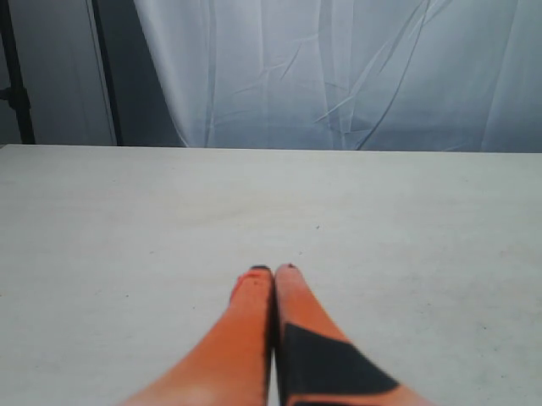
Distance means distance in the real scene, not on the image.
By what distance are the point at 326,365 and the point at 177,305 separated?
33.4 cm

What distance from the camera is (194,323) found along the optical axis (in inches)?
14.28

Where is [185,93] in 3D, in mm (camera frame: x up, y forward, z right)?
(160, 735, -147)

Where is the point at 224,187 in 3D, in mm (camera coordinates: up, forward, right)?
(-4, 579, -62)

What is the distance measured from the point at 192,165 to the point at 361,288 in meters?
0.337

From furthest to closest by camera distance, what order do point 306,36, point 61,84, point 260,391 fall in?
point 61,84 > point 306,36 > point 260,391

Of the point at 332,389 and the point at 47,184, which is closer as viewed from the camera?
the point at 332,389

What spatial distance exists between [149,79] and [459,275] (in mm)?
834

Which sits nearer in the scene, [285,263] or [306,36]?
[285,263]

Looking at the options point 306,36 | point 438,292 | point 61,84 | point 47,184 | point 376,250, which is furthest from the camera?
point 61,84

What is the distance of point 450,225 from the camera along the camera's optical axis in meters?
0.509

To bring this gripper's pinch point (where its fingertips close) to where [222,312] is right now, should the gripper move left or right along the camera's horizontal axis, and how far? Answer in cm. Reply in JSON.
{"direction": "left", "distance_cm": 4.4}

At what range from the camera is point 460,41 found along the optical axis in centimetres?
70.0

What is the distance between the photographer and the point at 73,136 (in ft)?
3.516

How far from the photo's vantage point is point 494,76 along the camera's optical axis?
723mm

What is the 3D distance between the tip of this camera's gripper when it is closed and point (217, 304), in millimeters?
279

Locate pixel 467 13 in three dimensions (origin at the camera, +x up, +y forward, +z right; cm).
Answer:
(27.5, 68.0, 32.0)

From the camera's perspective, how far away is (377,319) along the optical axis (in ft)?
1.222

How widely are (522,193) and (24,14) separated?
1.020 m

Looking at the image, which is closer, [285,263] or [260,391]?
[260,391]

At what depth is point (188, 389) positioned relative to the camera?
0.062m

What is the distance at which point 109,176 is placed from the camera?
1.969 feet

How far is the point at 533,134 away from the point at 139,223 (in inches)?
27.88

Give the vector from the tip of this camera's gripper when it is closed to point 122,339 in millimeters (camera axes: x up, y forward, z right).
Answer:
(-96, 227, -123)

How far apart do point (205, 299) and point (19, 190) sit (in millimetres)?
335

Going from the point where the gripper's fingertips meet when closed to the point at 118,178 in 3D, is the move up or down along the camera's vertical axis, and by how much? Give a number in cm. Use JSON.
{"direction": "up", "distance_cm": 4.1}

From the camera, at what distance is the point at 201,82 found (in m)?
0.730
